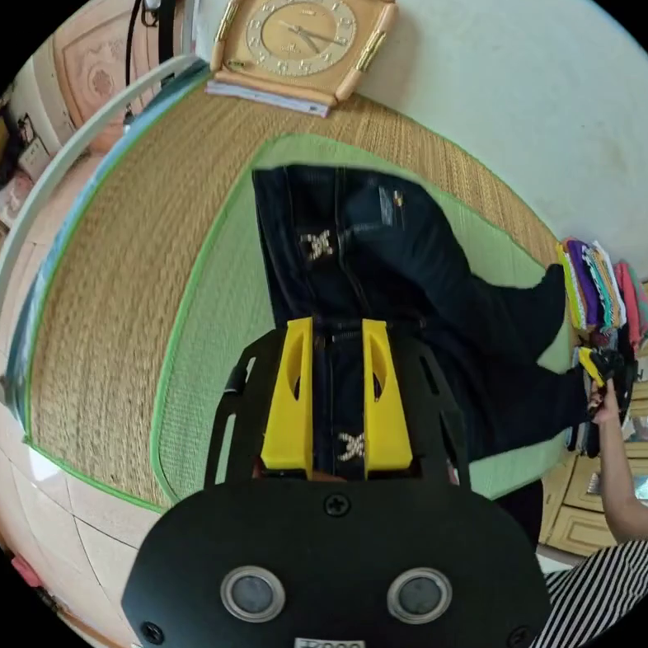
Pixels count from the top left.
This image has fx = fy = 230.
[INFO] 3D dist the spot at pixel (483, 247) to the spot at pixel (151, 252) (cm): 57.8
[INFO] closer: the spot at pixel (483, 247) or the spot at pixel (321, 153): spot at pixel (321, 153)
[INFO] the spot at pixel (363, 151) camera distance (cm): 36.0
